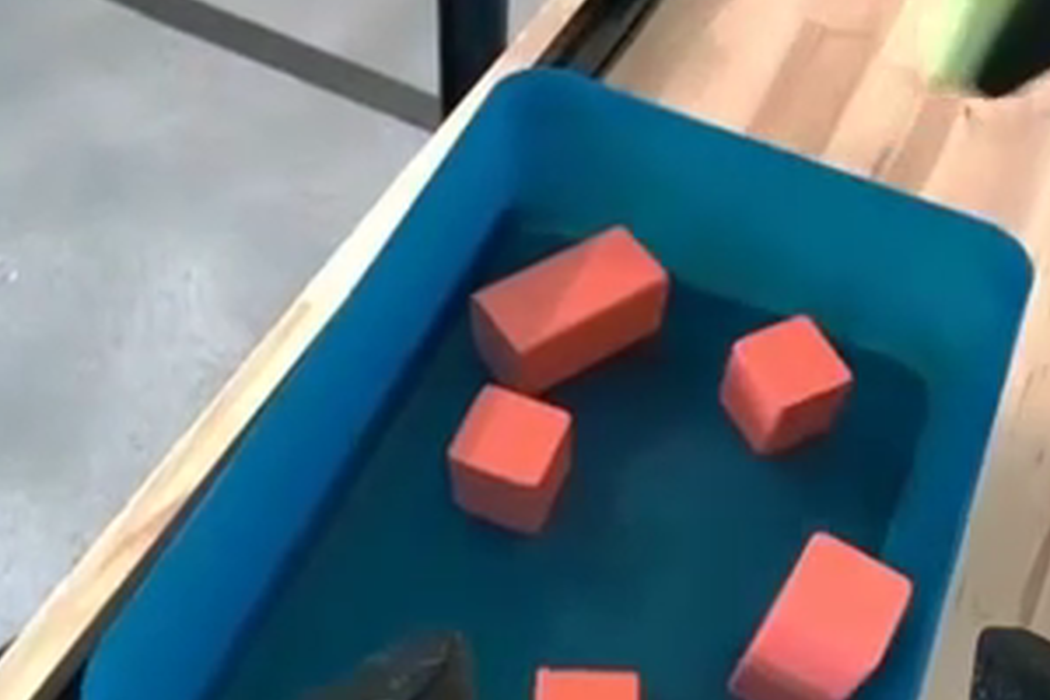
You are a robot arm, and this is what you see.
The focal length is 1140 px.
**Question:** Is the orange block at (575, 306) over 3 inches across? Return JSON.
**Answer:** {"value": false}

**Question:** How do I get the orange block at (575, 306) to the location of the small red-orange cube at (512, 439)? Answer in camera directions: left/right, up/down, forward/back. Answer in inches. A rough figure will do. Use signs: + is right and up and forward. Return JSON.
**Answer:** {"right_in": -1, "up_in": -2, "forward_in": -1}

